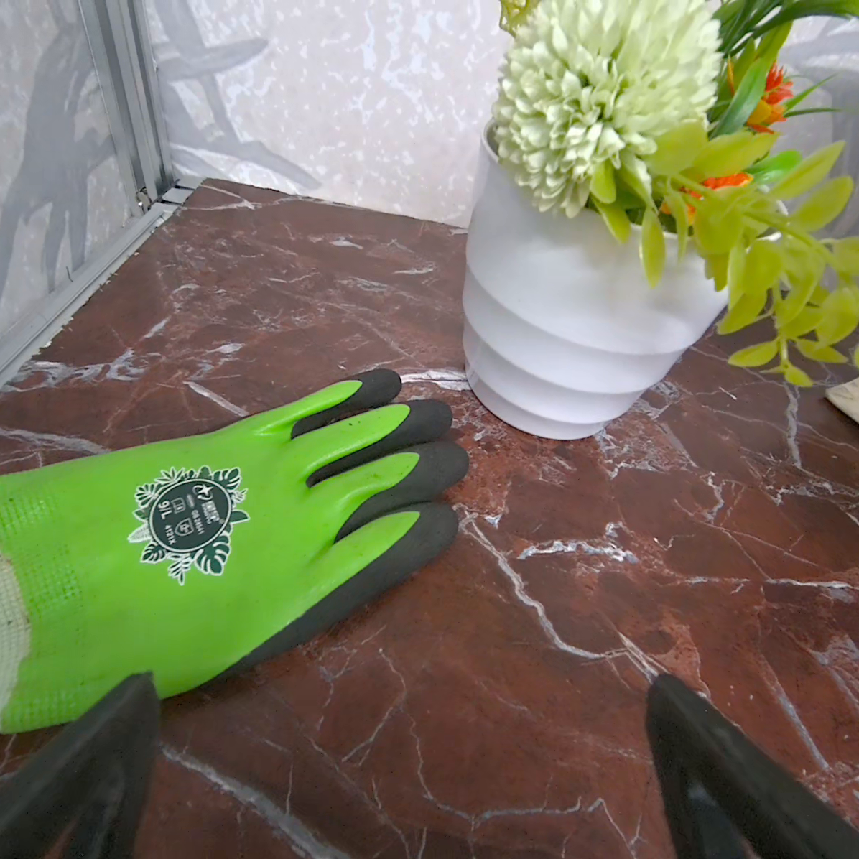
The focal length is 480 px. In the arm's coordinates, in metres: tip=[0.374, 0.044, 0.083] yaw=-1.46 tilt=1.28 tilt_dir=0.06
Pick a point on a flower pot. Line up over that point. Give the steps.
Flower pot: at (574, 336)
Where the gripper would land: (370, 795)
Gap right in the picture ≈ 0.070 m
Gap up in the picture ≈ 0.133 m
Picture right, in the arm's axes = (cos(yaw), sin(yaw)) = (cos(-1.46), sin(-1.46)) = (0.111, -0.994)
Picture up, in the arm's axes = (-sin(yaw), cos(yaw)) = (0.994, 0.111)
Move = gap right × picture right + gap up × picture up = 0.070 × (0.111, -0.994) + 0.133 × (0.994, 0.111) = (0.140, -0.055) m
Target = tip + move = (0.374, 0.044) + (0.140, -0.055) = (0.514, -0.011) m
Distance to move = √(0.140² + (-0.055)²) = 0.150 m
Lined up before the move (within 0.02 m)? 0.150 ≥ 0.02, so no
